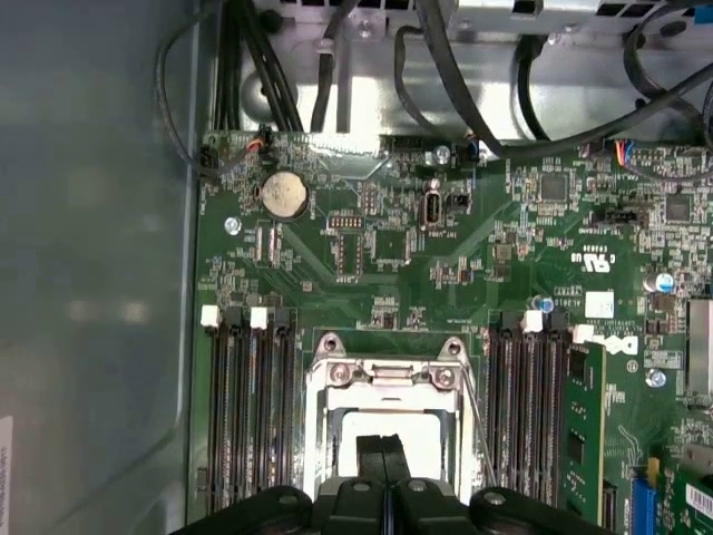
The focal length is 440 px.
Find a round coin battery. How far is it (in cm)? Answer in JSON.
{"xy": [283, 195], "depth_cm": 19.6}
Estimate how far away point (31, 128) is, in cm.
10.2
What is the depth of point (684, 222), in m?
0.20
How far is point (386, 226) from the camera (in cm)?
20.2
